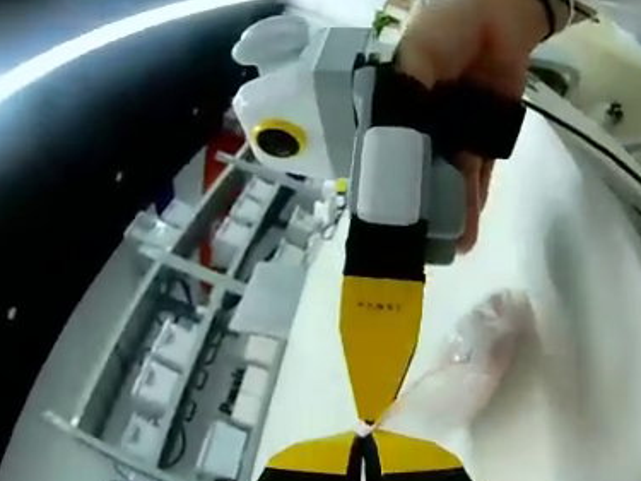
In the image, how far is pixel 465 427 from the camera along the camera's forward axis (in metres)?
0.169

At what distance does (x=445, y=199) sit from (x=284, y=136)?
3.36 inches

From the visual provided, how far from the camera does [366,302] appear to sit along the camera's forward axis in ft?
0.366

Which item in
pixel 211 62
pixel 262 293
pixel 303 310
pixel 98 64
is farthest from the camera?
pixel 211 62

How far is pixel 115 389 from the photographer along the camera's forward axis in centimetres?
260.8

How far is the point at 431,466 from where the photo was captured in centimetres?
7.4

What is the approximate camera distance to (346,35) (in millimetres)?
155

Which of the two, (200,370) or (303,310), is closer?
(303,310)

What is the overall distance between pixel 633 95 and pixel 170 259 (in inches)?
137.34

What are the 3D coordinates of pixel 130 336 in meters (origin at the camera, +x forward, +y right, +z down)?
(2.787, -1.680, 0.783)

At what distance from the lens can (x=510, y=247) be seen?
0.202 meters

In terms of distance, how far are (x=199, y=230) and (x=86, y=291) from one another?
1.504 m

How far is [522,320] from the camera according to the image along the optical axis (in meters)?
0.163

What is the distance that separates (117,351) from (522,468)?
3.098 m

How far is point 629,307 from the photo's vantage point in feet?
0.322

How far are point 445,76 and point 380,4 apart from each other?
19.888 ft

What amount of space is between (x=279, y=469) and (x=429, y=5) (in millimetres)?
203

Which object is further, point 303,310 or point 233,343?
point 233,343

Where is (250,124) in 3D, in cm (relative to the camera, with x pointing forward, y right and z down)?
(17.1, -3.5, -5.7)

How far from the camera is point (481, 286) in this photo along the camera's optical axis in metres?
0.219

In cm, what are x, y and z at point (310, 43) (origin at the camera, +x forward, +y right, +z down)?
(15.7, -0.7, -9.5)

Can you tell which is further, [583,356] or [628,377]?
[583,356]

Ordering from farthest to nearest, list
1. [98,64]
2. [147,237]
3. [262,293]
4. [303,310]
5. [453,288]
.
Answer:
[147,237] → [98,64] → [262,293] → [303,310] → [453,288]
